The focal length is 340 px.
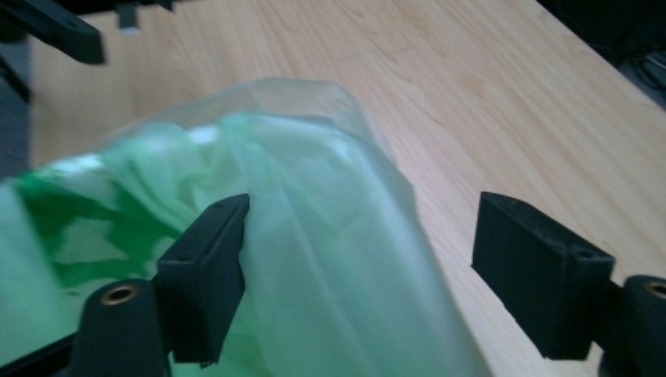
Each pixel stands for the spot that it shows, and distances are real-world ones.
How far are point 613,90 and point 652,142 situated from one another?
73mm

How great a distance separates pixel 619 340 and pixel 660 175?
36.7 centimetres

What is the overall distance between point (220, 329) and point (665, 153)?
44.1 centimetres

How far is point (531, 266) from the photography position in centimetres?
7.5

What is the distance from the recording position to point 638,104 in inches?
14.42

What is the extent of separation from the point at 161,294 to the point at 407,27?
42.1 cm

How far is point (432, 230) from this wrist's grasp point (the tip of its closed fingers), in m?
0.18

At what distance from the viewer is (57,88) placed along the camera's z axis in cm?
32.2

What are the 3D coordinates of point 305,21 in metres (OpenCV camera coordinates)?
(-0.031, -0.196, 0.399)

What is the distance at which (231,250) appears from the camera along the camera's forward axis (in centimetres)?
8.2

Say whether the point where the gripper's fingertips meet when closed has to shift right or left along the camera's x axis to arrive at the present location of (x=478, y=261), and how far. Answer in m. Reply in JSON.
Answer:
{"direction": "right", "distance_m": 0.032}

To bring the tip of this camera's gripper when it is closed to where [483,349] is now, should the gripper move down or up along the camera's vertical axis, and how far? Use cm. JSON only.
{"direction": "down", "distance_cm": 10.3}

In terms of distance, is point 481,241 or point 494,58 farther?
point 494,58

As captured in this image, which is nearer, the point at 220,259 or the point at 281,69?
the point at 220,259

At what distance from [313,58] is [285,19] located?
0.07m

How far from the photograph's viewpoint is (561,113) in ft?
1.15

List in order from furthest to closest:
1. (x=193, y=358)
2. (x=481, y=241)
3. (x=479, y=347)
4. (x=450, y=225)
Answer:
1. (x=450, y=225)
2. (x=479, y=347)
3. (x=481, y=241)
4. (x=193, y=358)

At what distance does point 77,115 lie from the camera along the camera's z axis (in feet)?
1.01

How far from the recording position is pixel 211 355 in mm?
69

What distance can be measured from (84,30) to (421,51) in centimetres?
32.4

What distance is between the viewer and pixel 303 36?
0.38m

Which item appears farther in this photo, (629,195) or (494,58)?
(494,58)

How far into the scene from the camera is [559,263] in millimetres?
67

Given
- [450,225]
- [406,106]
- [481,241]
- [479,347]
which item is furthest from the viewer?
[406,106]

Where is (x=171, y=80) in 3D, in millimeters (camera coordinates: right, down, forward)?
(-159, -106, 336)

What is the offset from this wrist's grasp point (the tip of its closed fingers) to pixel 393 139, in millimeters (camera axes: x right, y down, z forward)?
(48, -52, 206)

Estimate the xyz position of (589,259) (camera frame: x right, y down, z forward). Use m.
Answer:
(0.049, 0.014, 0.064)
